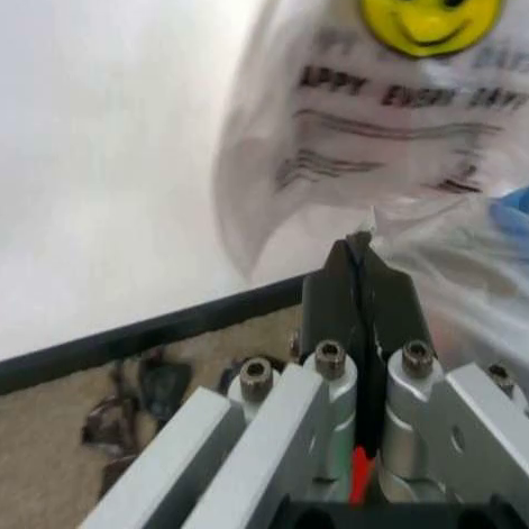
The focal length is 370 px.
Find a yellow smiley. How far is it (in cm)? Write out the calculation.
Location: (419, 23)
Edges: (368, 23), (493, 23)
Span in the image = 493 - 368 = 125 px
True span ~ 9.5 cm
Depth = focal length * true span / span in the image = 370 * 9.5 / 125 = 28.1 cm
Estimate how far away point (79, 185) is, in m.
0.28
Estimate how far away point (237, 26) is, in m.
0.25
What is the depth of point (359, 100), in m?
0.29
